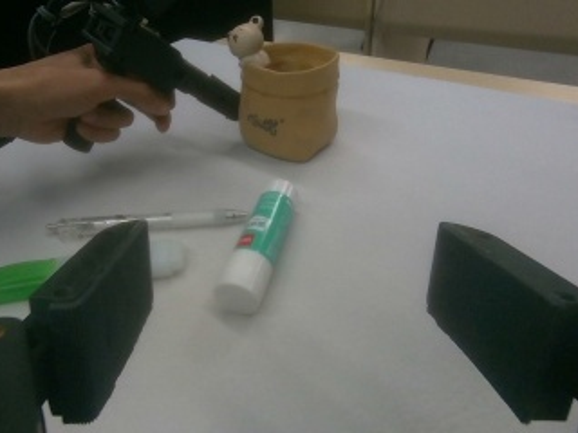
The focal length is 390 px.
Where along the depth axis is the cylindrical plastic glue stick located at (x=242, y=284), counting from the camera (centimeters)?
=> It's about 20.1 cm away.
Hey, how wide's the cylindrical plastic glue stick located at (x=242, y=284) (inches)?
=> That'd be about 0.9 in.
